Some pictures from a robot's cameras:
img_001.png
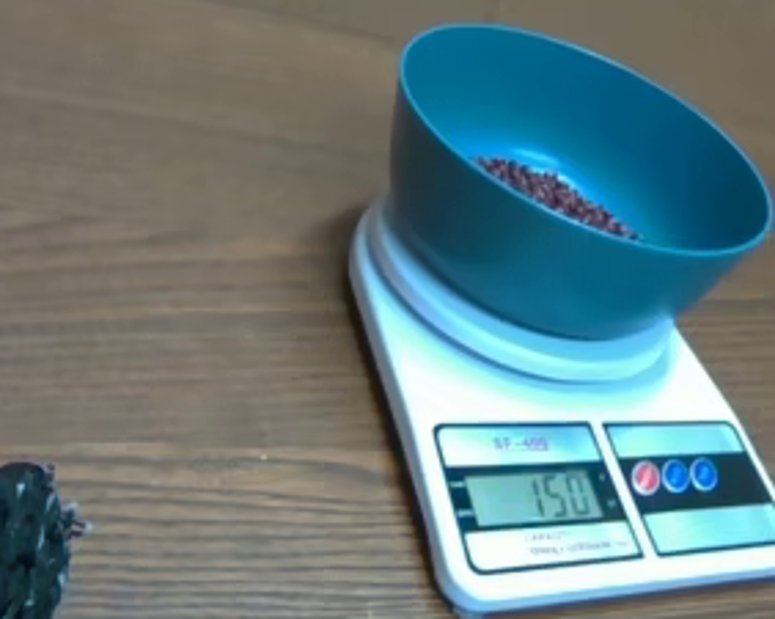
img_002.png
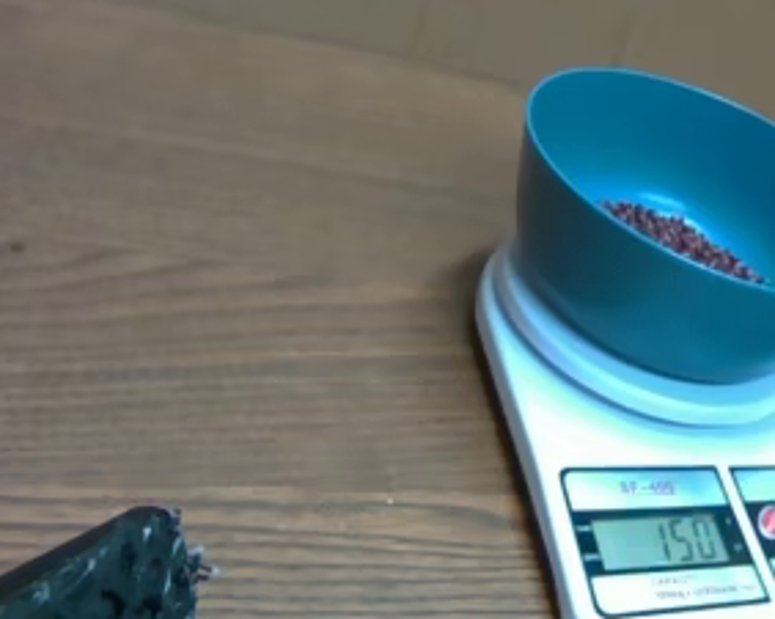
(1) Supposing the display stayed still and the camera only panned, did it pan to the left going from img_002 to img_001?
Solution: No
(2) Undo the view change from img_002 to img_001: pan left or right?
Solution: Left
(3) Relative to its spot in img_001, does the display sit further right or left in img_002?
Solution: Right
